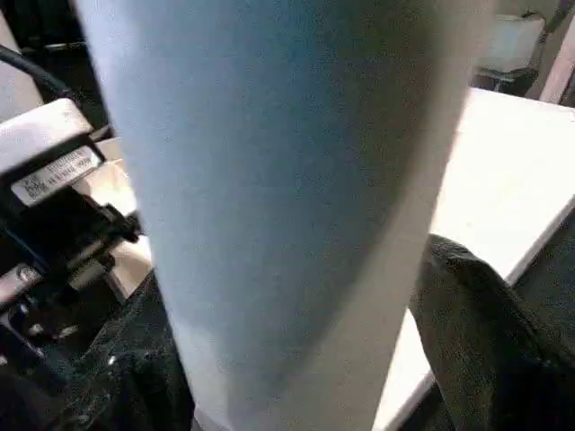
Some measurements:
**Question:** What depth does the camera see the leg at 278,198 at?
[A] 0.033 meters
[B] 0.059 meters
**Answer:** [B] 0.059 meters

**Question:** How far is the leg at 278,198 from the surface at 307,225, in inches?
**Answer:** 0.3 inches

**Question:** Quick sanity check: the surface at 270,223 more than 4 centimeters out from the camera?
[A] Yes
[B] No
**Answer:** [A] Yes

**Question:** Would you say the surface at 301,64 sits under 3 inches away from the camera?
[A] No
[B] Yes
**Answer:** [B] Yes

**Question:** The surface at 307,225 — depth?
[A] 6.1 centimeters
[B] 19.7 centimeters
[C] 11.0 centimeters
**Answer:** [A] 6.1 centimeters

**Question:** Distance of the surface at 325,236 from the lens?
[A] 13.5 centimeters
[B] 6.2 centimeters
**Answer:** [B] 6.2 centimeters

